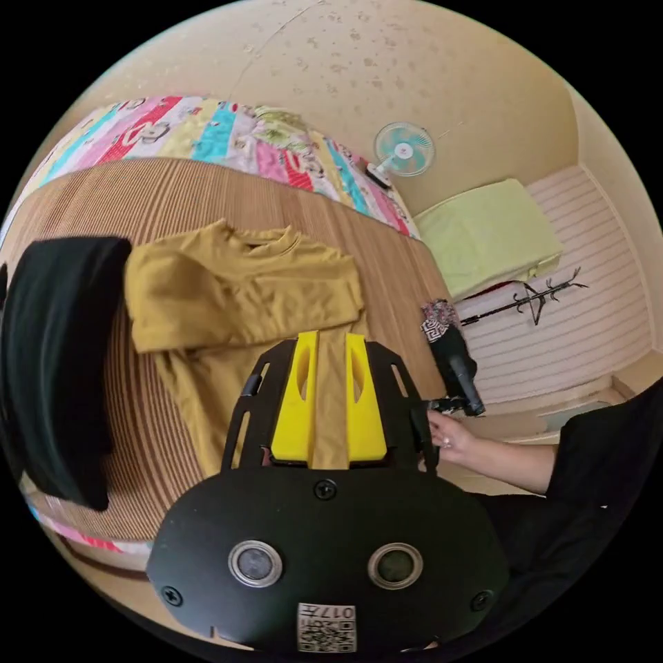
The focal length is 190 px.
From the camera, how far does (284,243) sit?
43.7cm

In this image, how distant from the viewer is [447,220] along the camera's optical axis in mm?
1649

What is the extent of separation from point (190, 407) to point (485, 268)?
2.279 metres

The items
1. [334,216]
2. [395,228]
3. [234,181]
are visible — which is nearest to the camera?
[234,181]

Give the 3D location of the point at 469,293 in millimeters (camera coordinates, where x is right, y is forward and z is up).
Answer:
(1434, 1755, 486)

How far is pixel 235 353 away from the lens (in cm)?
32.2

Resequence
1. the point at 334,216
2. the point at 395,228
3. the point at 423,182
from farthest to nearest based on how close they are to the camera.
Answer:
the point at 423,182 → the point at 395,228 → the point at 334,216

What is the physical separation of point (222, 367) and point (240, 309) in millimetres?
115

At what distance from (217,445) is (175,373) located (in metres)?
0.133

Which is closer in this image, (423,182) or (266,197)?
(266,197)

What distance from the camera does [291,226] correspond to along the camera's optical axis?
0.479m

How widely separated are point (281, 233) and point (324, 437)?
1.632ft

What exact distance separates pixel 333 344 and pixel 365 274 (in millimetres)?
300

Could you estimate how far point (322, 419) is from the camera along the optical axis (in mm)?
379

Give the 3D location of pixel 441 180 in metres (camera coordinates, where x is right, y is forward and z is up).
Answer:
(1.033, 1.334, 1.534)

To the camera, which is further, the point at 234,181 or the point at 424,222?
the point at 424,222

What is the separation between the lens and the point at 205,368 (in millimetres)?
284

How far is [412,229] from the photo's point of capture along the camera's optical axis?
1.084 meters

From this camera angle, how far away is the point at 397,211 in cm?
104.7

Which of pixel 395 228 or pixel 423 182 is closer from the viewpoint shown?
pixel 395 228

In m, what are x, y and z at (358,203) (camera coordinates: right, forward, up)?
(0.110, 0.777, 0.634)

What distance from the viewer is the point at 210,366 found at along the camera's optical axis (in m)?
0.290

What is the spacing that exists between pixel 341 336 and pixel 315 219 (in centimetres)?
39.4
